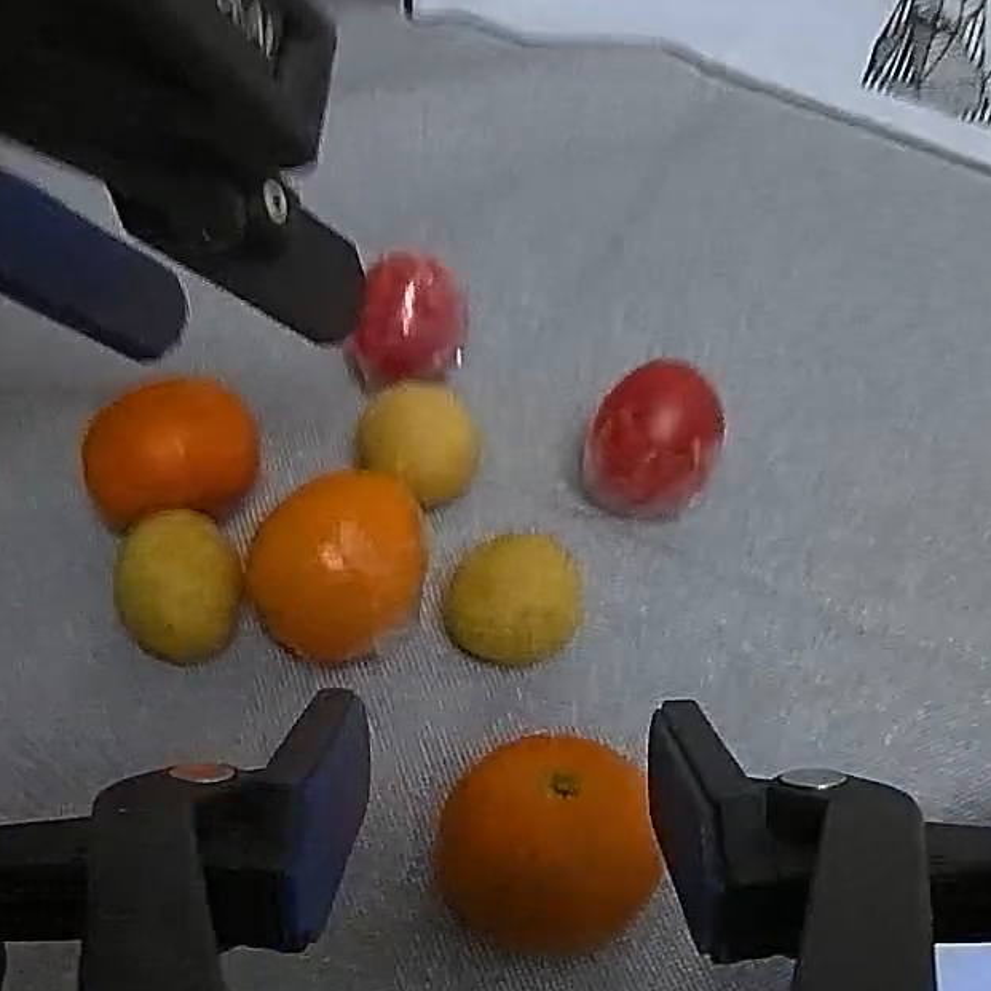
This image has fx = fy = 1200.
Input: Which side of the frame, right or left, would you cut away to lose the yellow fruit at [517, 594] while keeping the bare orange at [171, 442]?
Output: Right
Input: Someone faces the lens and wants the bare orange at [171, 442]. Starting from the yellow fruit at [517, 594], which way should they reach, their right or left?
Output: Right
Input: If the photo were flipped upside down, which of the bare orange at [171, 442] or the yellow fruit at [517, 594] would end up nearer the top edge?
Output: The yellow fruit
